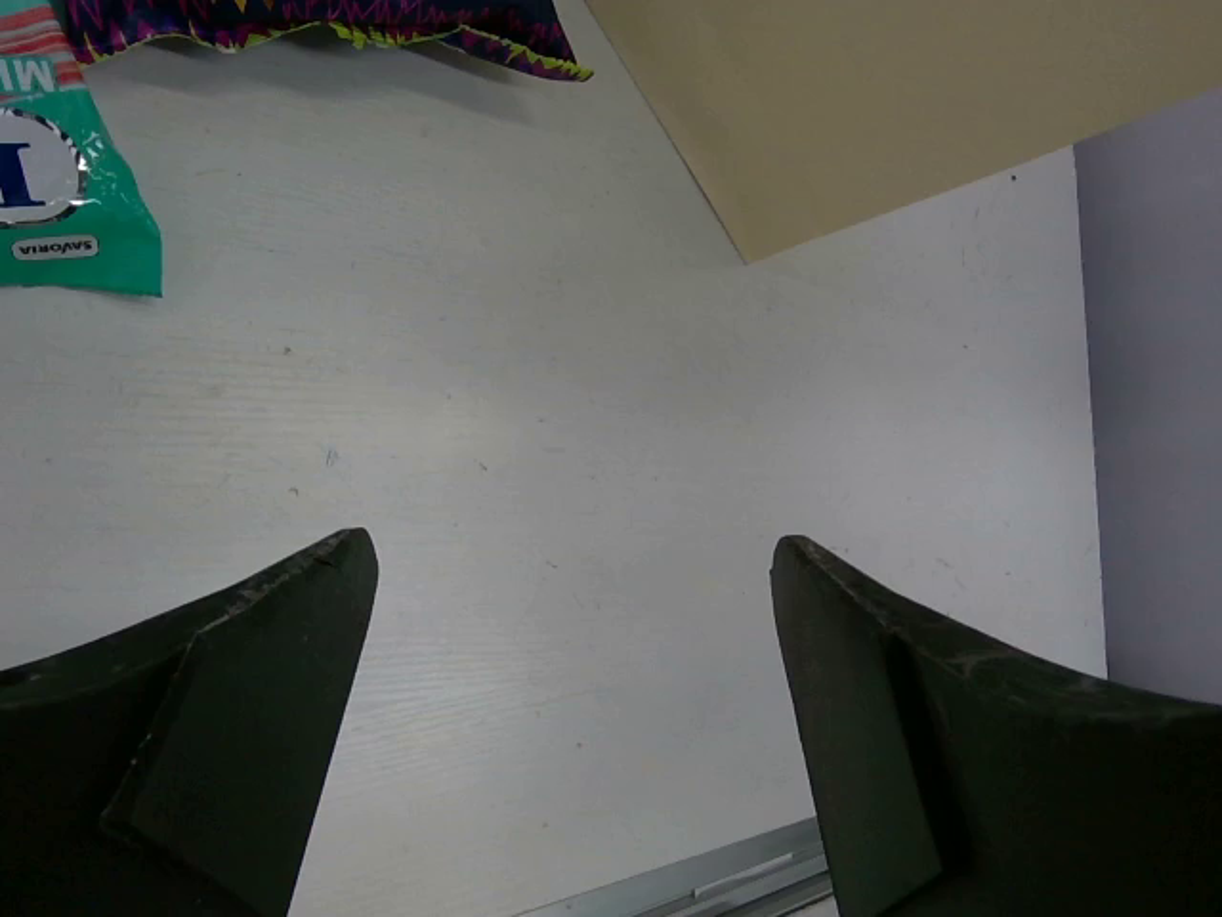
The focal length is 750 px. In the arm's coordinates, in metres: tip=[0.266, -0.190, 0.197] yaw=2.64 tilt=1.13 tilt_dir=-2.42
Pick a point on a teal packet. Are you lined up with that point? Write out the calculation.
Teal packet: at (79, 228)
Where the gripper would land if lowered vertically: (321, 555)
Gap right in the image ≈ -0.088 m
Gap up in the image ≈ 0.105 m
Image right, in the arm's axes = (cos(yaw), sin(yaw)) = (cos(2.64), sin(2.64)) = (-0.877, 0.481)
Image up, in the arm's axes = (-sin(yaw), cos(yaw)) = (-0.481, -0.877)
Move = gap right × image right + gap up × image up = -0.088 × (-0.877, 0.481) + 0.105 × (-0.481, -0.877) = (0.027, -0.134) m
Goal = tip + move = (0.266, -0.190) + (0.027, -0.134) = (0.293, -0.324) m
Distance to move = √(0.027² + (-0.134)²) = 0.137 m
Lined up (within 0.02 m)? 0.137 ≥ 0.02, so no
